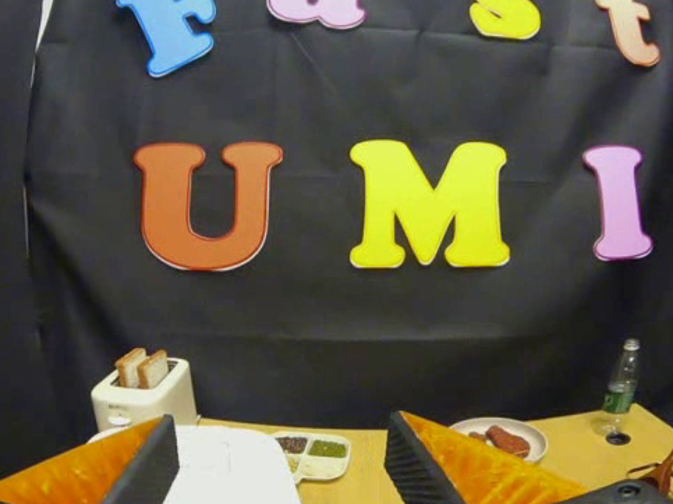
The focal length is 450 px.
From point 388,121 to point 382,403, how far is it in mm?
662

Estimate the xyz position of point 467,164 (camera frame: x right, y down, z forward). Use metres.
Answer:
(0.276, -0.202, 0.884)

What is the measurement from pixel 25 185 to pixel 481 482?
1027 mm

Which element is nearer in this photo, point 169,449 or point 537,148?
point 169,449

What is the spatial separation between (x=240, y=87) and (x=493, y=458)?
36.09 inches

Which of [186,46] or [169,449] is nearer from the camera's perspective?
[169,449]

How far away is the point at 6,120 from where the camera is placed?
70.6cm

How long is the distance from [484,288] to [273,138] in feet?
1.831

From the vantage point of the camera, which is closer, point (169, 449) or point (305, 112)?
point (169, 449)

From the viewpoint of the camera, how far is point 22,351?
29.85 inches

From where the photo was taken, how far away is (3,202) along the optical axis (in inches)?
28.45

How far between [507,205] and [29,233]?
3.406ft

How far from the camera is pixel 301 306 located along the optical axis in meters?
0.876

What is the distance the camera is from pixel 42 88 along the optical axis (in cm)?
79.7

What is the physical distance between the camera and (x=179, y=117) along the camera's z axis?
862mm

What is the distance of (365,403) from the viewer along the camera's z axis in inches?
34.61

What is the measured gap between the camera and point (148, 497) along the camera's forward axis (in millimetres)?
105

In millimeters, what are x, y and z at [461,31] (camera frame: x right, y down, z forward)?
(296, -559, 864)

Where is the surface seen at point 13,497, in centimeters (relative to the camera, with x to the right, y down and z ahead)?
(-7.9, 7.3, 7.3)

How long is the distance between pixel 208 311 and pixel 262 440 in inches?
17.86

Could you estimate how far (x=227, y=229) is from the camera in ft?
2.869
